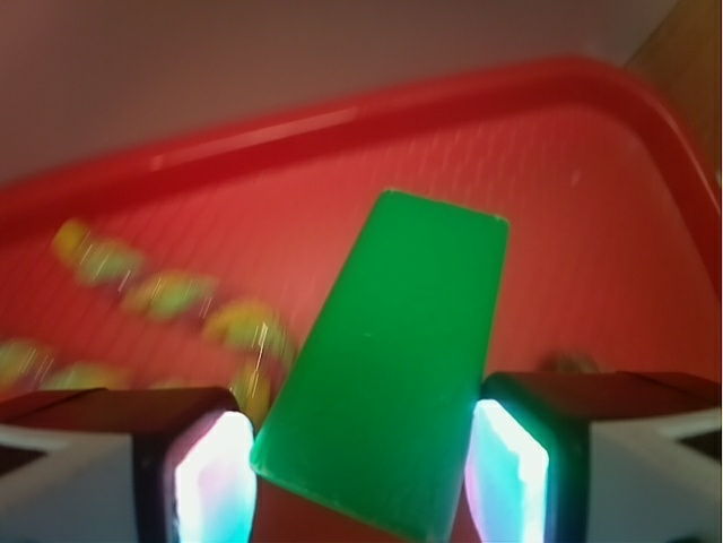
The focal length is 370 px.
Report the point-to-point distance between the point at column 218, row 147 and the point at column 621, row 261. Use inches. A rough figure will do.
~8 inches
What is the distance between the camera and the point at column 14, row 265 in inches? A rough figure will do.
~6 inches
How much is the distance from the point at column 679, row 238 to the point at column 376, row 170 in inches? A rough figure will do.
~6 inches
How far is the point at column 295, row 327 from where the picture was taken in inches? A rough figure will do.
~6 inches
Check whether the distance from the camera to the point at column 679, row 238 exceeds 10 inches. Yes or no?
no
If you measured straight from the point at column 14, row 265 to the point at column 295, row 327 with a ruler, what would you get in inches? A rough figure will do.
~5 inches
how about the point at column 688, row 315, is it farther than 3 inches from the camera
Yes or no?
yes
